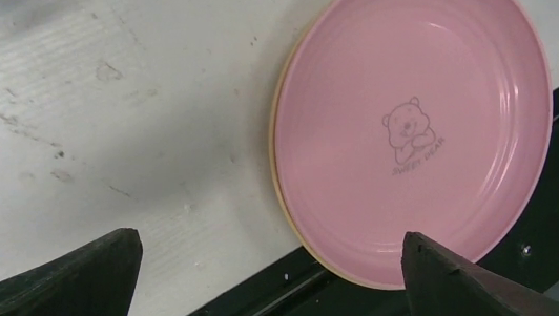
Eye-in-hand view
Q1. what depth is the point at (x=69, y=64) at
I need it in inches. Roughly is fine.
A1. 9 in

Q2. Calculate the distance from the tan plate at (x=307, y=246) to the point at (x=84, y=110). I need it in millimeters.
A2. 143 mm

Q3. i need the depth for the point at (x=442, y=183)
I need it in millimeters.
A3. 314 mm

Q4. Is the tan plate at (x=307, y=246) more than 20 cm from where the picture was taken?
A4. yep

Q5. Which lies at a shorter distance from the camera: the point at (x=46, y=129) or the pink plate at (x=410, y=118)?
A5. the point at (x=46, y=129)

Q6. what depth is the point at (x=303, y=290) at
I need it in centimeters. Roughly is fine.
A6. 30 cm

